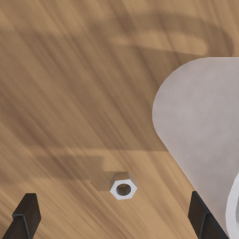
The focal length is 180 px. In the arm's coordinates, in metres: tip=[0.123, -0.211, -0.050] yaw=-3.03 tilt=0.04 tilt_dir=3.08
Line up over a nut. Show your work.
Nut: pixel (123, 190)
Spot straight below the gripper: (112, 171)
Offset right in the image ≈ 0.009 m
Offset up in the image ≈ -0.016 m
Image right, in the arm's axes = (cos(yaw), sin(yaw)) = (cos(-3.03), sin(-3.03)) = (-0.994, -0.111)
Image up, in the arm's axes = (-sin(yaw), cos(yaw)) = (0.111, -0.994)
Move = offset right * image right + offset up * image up = 0.009 * (-0.994, -0.111) + (-0.016) * (0.111, -0.994) = (-0.011, 0.015) m
New position = tip + move = (0.123, -0.211) + (-0.011, 0.015) = (0.112, -0.196) m
Length of the move = sqrt((-0.011)^2 + 0.015^2) = 0.019 m
Lined up already (within 0.02 m)? 0.019 < 0.02, so yes
